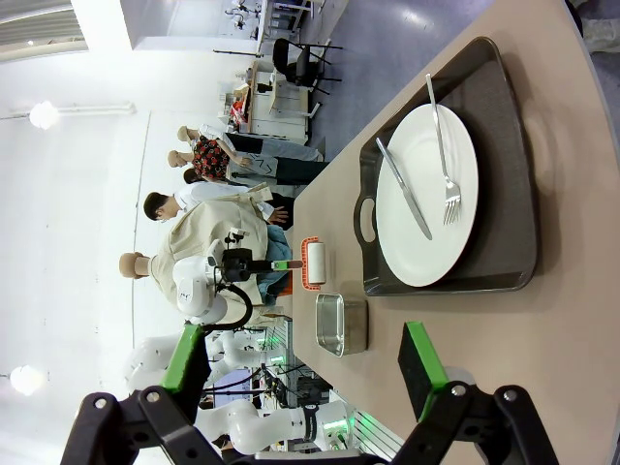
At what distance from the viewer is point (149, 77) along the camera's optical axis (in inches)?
161.14

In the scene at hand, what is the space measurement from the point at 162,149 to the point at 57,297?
2556 millimetres

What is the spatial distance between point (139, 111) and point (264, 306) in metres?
4.29

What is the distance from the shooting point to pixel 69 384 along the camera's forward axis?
12.063ft

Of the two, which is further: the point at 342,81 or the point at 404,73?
the point at 342,81

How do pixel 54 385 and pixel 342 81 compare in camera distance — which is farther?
pixel 54 385

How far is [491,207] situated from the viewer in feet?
1.20

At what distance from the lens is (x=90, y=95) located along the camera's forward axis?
4117 mm

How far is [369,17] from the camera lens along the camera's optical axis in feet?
8.48

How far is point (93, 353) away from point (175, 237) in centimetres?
341.9

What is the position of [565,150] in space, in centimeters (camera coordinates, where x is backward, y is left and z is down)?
(-26.7, -24.4, -8.4)

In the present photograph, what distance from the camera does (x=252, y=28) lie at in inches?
163.83

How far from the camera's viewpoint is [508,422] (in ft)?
0.26

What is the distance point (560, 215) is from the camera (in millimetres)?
277

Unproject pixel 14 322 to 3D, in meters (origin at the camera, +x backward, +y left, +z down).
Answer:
(-3.524, 4.148, 1.165)

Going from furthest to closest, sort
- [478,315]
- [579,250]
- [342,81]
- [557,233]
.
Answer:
1. [342,81]
2. [478,315]
3. [557,233]
4. [579,250]

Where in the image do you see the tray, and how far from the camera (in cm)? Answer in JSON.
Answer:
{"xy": [504, 146], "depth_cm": 34.3}

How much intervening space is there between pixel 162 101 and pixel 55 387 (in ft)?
14.36
